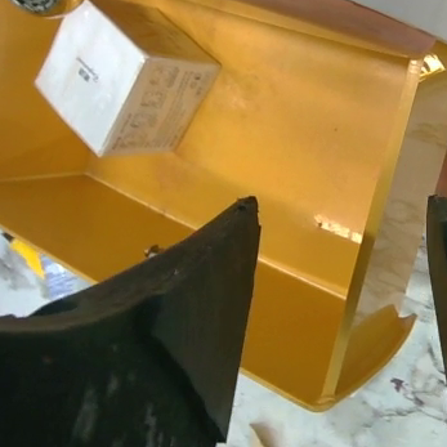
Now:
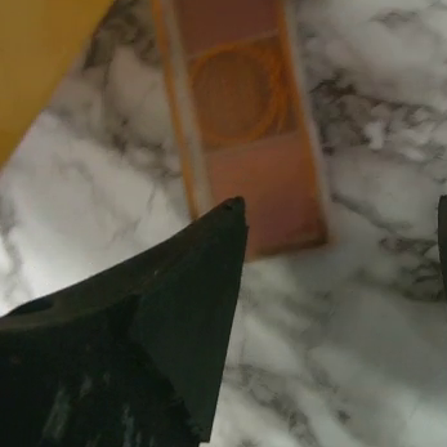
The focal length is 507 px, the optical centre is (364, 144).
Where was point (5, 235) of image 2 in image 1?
hidden
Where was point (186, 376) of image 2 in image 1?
on the gripper
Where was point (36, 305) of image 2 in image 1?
on the gripper
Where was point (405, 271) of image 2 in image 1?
out of view
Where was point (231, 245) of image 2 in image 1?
on the gripper
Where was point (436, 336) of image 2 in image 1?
out of view
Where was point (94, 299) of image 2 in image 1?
on the gripper
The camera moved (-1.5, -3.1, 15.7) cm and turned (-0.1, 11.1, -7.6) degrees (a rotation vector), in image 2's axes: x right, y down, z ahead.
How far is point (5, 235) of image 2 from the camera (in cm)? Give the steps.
Same point in image 1: hidden, so can't triangulate
Estimated depth ~ 19.3 cm
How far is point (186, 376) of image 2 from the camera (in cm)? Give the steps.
Same point in image 1: it moves with the camera, so can't triangulate
Estimated depth ~ 9.9 cm
